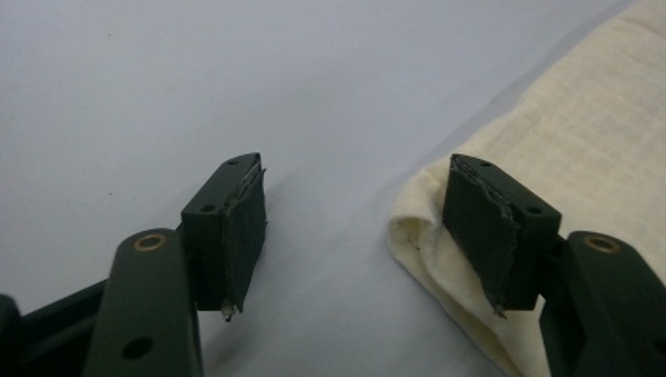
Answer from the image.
the camera and the cloth @ (581, 134) more than 5.4 centimeters apart? yes
the camera and the spot at (369, 51) more than 7.3 centimeters apart? yes
the camera and the spot at (448, 68) more than 7.5 centimeters apart? yes
